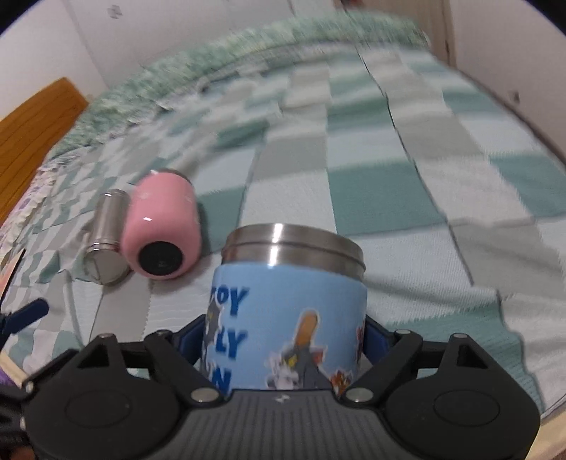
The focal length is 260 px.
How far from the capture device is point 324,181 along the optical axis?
283 mm

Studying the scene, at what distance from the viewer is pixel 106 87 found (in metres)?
1.642

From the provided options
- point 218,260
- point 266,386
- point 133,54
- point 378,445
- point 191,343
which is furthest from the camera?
point 133,54

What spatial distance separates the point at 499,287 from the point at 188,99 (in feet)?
3.027

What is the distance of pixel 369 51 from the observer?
57.8 cm

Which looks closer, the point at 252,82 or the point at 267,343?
the point at 267,343

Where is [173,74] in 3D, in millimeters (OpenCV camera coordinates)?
(-441, -714, 797)

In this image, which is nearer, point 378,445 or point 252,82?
point 378,445

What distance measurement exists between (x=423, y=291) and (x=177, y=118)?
732mm

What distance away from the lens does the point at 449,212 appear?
0.207 metres

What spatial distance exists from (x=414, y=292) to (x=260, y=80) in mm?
707

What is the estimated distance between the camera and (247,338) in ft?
0.295

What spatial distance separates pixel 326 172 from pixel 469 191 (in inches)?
6.40

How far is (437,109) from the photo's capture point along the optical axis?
300 mm

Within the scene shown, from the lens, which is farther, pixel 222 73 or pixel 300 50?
pixel 222 73

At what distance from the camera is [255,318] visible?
91 mm

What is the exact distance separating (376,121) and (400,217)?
196mm

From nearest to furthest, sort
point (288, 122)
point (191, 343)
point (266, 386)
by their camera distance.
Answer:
1. point (266, 386)
2. point (191, 343)
3. point (288, 122)

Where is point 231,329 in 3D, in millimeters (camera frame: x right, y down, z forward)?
(-20, 28, 93)

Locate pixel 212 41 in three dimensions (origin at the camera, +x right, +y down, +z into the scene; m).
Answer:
(-0.277, -0.814, 0.736)

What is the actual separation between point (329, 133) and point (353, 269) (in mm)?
306

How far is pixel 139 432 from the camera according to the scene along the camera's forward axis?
4.0 centimetres

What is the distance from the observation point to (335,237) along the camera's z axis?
0.342ft
